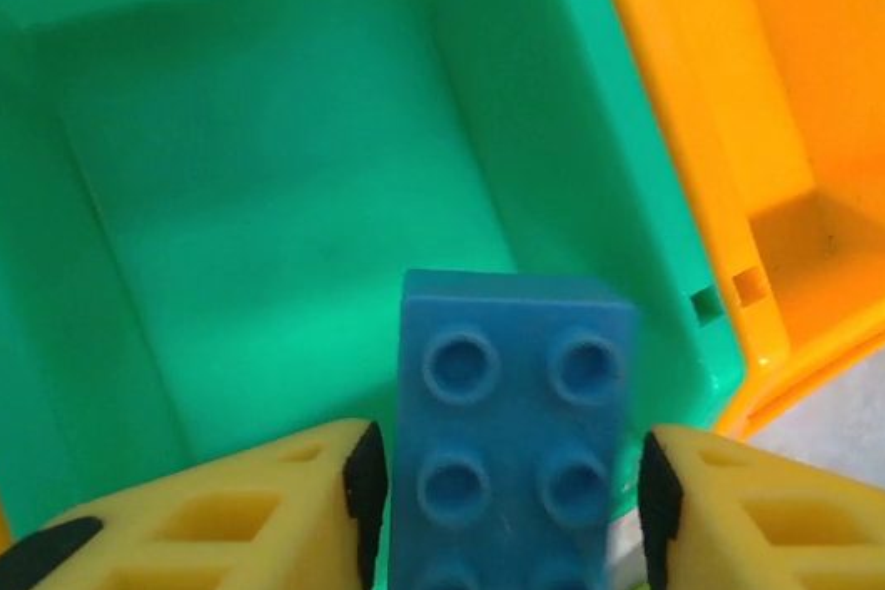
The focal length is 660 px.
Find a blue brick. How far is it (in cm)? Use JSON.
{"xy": [511, 360], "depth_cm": 8.4}
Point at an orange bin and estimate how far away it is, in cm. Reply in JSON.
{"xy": [839, 59], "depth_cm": 21.4}
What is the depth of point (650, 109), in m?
0.129
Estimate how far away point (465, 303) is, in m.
0.081
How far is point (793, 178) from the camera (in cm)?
23.7
